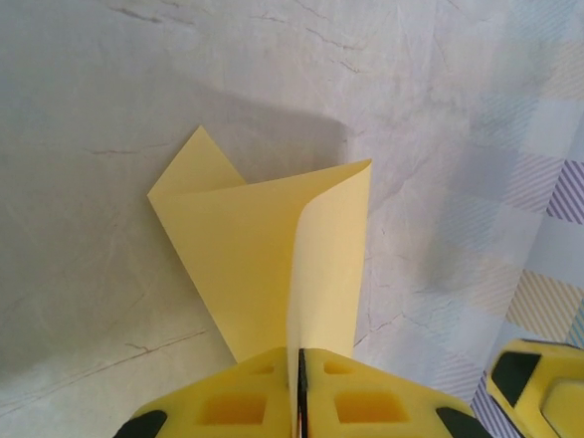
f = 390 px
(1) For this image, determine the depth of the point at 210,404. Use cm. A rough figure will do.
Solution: 7 centimetres
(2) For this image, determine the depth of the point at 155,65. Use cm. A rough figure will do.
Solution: 8 centimetres
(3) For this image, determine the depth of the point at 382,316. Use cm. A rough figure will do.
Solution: 22 centimetres
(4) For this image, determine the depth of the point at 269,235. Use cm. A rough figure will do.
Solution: 11 centimetres
